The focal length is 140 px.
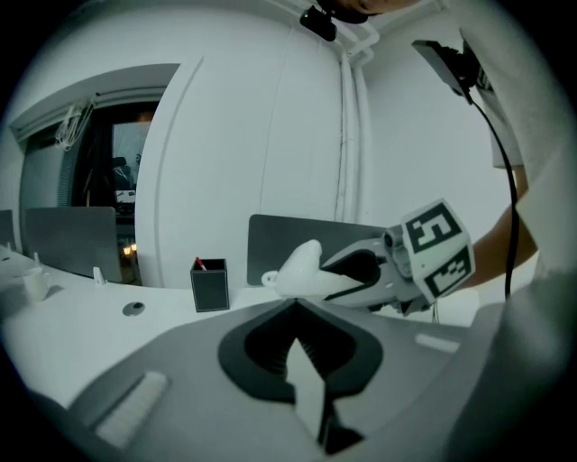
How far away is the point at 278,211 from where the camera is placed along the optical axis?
0.669 m

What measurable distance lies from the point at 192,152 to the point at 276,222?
468 millimetres

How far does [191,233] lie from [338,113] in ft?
3.872

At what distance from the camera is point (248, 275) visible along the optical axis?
1.323 ft

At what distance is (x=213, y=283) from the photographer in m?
0.283

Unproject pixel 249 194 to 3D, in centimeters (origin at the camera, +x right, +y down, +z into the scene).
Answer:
(-18.6, -16.8, 59.0)

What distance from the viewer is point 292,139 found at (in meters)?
0.647

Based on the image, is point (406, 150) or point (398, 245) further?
point (406, 150)

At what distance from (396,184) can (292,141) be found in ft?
2.361

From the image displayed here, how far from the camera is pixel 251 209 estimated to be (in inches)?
23.83

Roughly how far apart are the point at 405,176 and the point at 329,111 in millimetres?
666

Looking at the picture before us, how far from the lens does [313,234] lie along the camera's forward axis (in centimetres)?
48.4

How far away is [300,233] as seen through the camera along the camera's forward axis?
460 millimetres

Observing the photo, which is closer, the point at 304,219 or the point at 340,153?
the point at 304,219

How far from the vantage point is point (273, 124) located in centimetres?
58.6

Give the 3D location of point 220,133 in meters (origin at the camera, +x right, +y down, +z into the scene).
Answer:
(-0.306, -0.428, 0.483)

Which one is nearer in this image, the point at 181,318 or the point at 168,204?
the point at 181,318

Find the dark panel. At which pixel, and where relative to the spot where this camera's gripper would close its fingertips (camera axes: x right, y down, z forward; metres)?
[297,230], offset (0.018, -0.057, 0.345)
